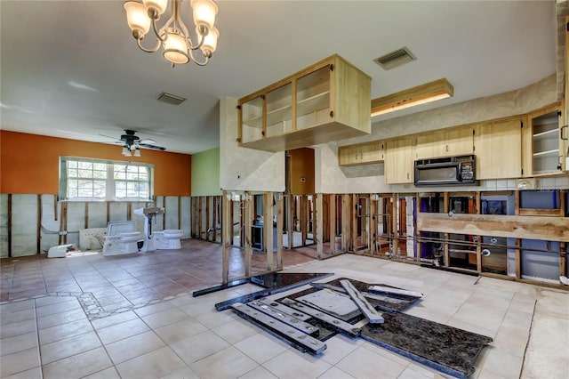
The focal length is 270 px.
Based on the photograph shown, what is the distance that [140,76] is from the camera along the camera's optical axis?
3.31m

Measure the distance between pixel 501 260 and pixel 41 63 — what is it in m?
6.89

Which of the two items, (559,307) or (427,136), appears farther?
(427,136)

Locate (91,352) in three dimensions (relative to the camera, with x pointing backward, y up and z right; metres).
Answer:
(-2.24, -1.36, -1.61)

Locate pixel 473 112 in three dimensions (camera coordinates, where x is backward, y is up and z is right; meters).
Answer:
(-4.24, 1.22, 2.99)

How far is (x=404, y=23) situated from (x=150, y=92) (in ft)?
10.9

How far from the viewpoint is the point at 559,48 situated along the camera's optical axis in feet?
6.75

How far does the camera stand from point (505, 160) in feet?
13.1

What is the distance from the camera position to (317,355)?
7.02 feet

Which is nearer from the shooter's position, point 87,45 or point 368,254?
point 87,45

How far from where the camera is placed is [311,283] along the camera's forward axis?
3.92m

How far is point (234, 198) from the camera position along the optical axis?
4082mm

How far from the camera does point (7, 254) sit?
596 centimetres

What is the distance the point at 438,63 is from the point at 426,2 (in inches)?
46.2

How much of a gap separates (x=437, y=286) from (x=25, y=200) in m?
8.55

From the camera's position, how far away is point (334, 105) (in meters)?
2.73

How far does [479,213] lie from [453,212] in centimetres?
38

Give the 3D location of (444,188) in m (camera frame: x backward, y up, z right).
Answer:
(-4.75, 0.02, 2.85)

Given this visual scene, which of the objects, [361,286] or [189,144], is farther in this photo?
[189,144]

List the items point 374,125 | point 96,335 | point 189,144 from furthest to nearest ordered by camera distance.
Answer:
point 189,144
point 374,125
point 96,335

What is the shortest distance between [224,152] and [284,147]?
3.16 ft

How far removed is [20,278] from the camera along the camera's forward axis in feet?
14.3

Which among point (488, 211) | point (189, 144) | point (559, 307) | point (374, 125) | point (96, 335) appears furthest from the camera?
point (189, 144)
